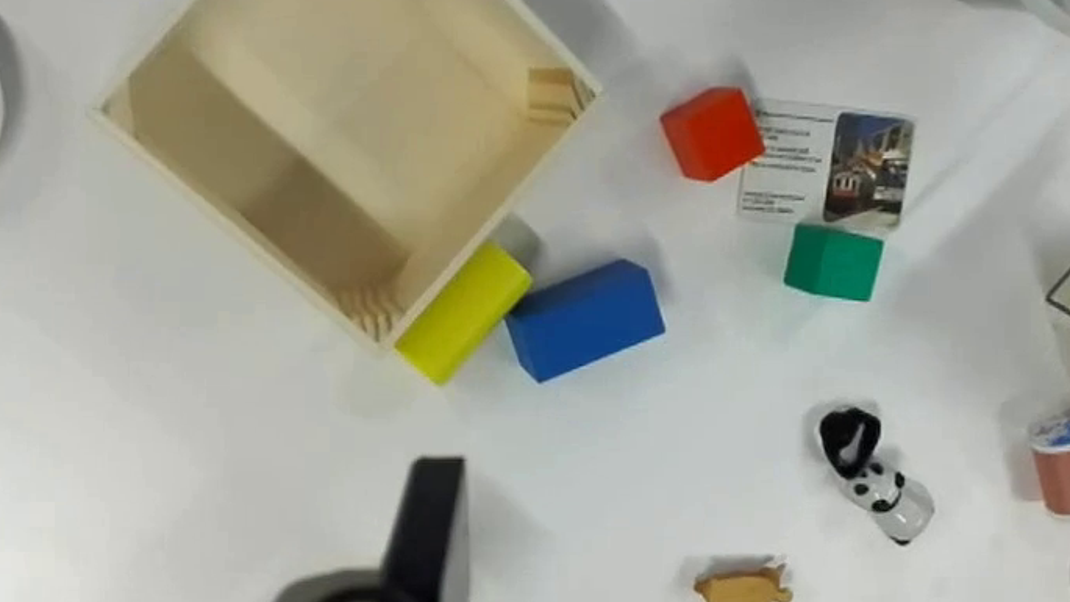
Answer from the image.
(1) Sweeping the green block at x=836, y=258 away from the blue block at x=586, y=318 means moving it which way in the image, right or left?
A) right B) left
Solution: A
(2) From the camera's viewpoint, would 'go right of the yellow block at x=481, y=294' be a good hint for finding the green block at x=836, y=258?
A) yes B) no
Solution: A
